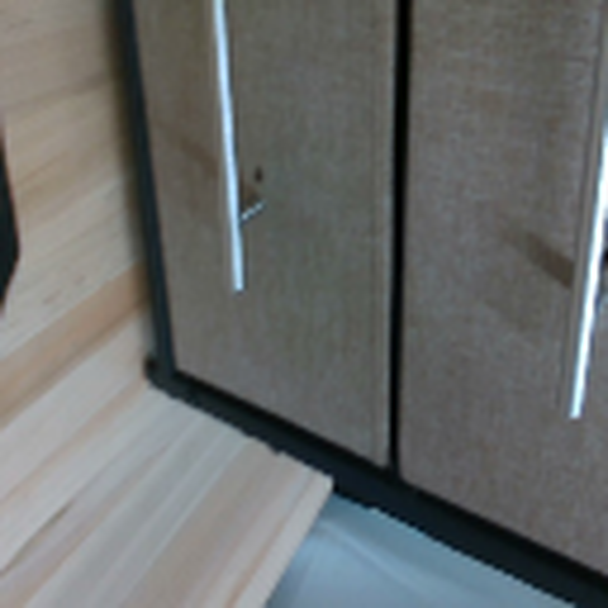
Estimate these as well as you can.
Which sits closer to the camera, the silver bar at 230,144 or the spot at pixel 439,239, in this frame? Answer: spot at pixel 439,239
Could you work out the distance between the spot at pixel 7,102 and the silver bar at 230,144, in m? Digits only. Answer: 0.152
Which of the spot at pixel 140,553 and the spot at pixel 140,187 is at the front, depth-wise? Answer: spot at pixel 140,187
For this image, determine the depth of the spot at pixel 306,382. Answer in m. Digits only. Answer: 0.440
I'm wondering how far the spot at pixel 140,187 is from the spot at pixel 220,486. Answer in m. Digits only. Answer: 0.301
Looking at this photo, what's the depth of the spot at pixel 220,486, in m? Digits only. Answer: 0.673
how far away is the spot at pixel 439,239 from the spot at pixel 97,353
Answer in m. Digits only. Answer: 0.302
